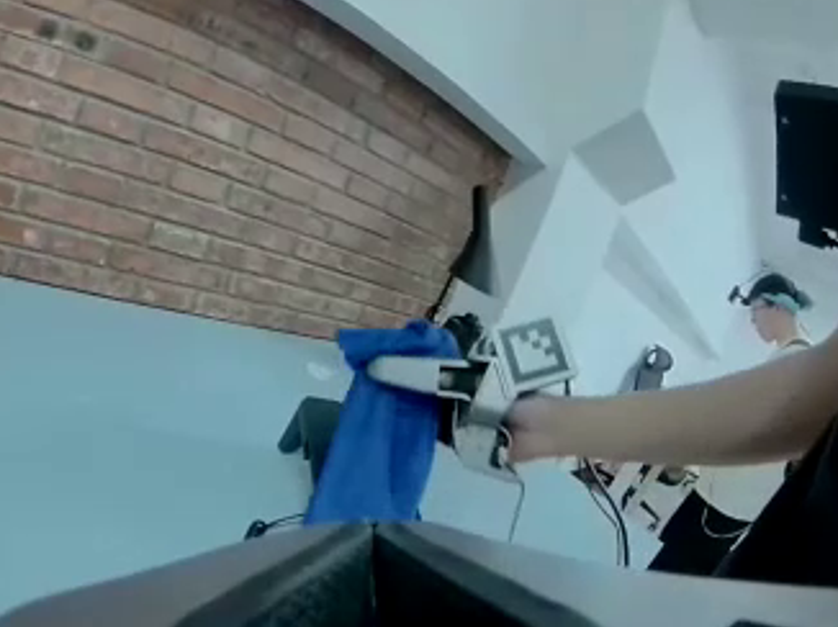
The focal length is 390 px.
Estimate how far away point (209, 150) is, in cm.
67.4
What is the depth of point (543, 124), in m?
0.92
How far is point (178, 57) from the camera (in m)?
0.57
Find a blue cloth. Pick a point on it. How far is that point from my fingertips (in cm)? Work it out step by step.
Where the fingertips would meet: at (408, 505), depth ≈ 11.0 cm
Blue cloth: at (376, 468), depth ≈ 34.4 cm
Ahead = object depth − fingertip depth = 34.4 − 11.0 = 23.4 cm
Right of the fingertips ≈ -1.3 cm
Down from the fingertips ≈ 7.7 cm
Distance = √(ahead² + right² + down²) = √(23.4² + (-1.3)² + 7.7²) = 24.7 cm
